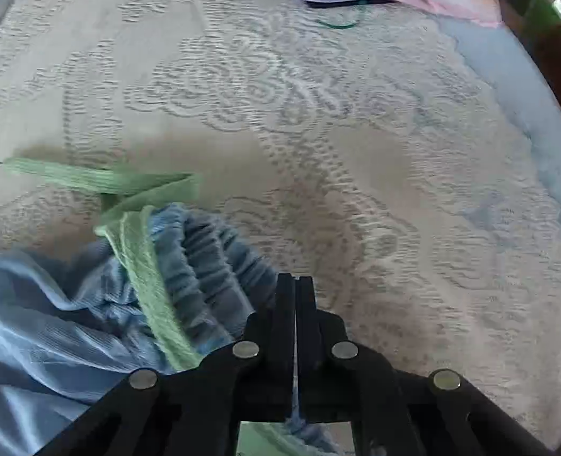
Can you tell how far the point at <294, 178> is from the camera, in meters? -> 0.202 meters
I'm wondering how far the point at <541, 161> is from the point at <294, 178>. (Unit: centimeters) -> 23.7 centimeters
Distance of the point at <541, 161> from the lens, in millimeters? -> 228 millimeters
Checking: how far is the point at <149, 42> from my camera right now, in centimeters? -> 22.7 centimeters
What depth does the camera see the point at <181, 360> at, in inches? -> 4.9 inches
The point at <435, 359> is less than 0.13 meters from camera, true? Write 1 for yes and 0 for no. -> 0
